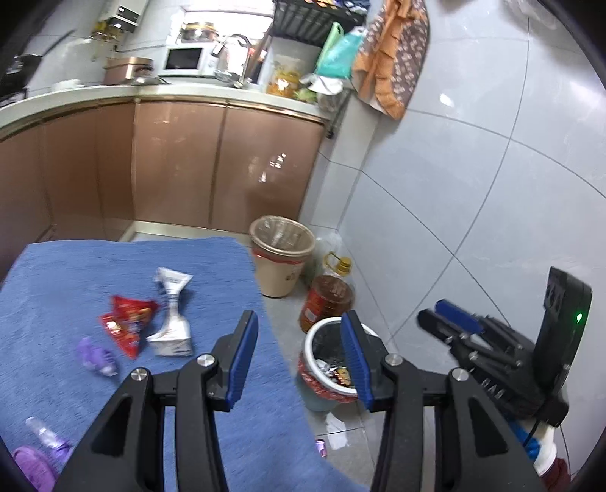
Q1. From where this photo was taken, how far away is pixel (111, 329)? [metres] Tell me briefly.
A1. Close to 0.234 m.

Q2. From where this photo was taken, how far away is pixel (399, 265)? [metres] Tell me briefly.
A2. Close to 0.636 m.

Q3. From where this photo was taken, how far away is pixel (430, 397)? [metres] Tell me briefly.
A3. Close to 0.063 m.

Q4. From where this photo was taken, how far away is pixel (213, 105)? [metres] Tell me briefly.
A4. Close to 0.805 m.

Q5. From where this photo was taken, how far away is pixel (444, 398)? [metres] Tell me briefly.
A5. Close to 0.060 m.

